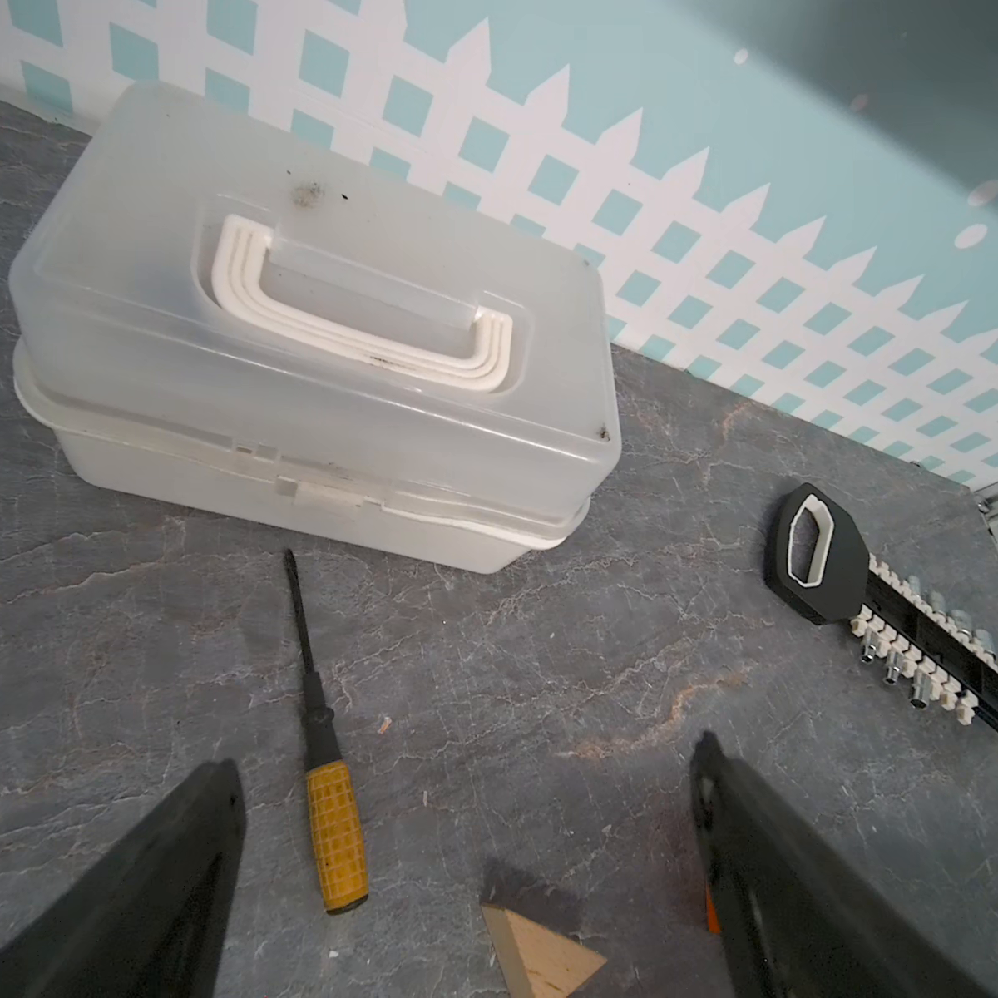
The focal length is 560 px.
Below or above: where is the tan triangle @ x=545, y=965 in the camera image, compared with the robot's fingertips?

below

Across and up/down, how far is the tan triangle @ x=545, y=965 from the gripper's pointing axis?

3.8 centimeters right, 20.4 centimeters down

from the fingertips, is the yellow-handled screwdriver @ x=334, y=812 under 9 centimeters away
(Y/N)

N

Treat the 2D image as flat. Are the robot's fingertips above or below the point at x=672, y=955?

above

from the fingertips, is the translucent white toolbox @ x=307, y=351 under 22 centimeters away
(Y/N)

Y

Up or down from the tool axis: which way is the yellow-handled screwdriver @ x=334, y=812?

down

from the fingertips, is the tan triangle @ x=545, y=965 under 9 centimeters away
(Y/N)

N

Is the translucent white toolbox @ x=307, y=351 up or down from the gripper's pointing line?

up

